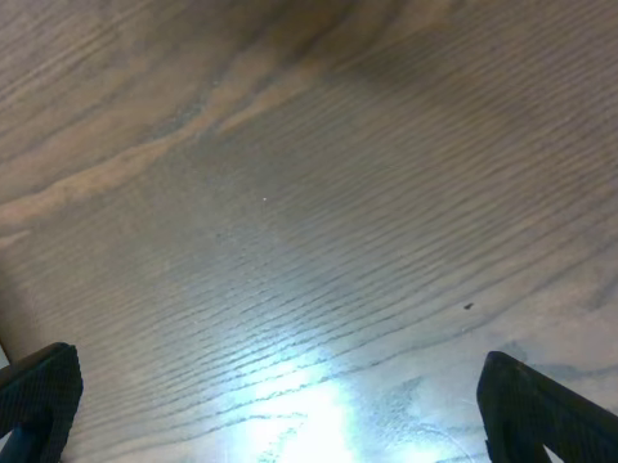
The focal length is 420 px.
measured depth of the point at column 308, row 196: 9.5in.
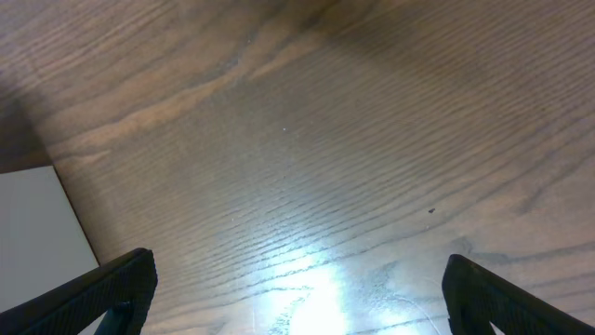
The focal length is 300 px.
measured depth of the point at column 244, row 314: 10.6in.
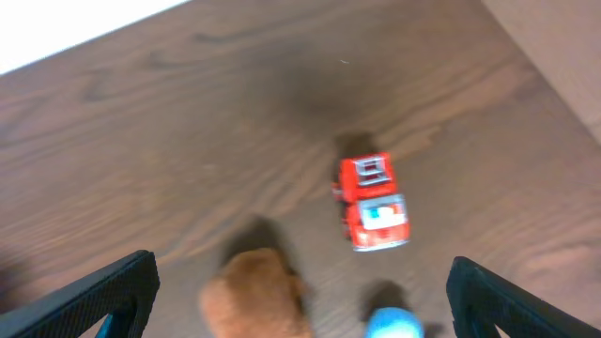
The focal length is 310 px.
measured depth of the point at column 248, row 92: 15.6in.
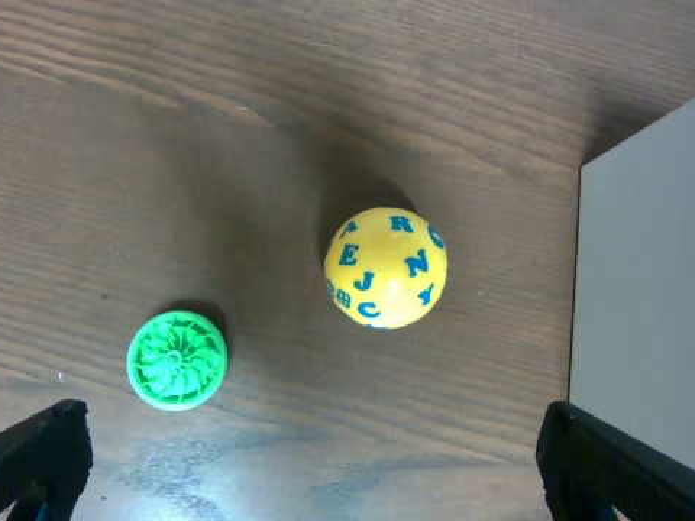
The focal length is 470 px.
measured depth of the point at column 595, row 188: 12.5in.
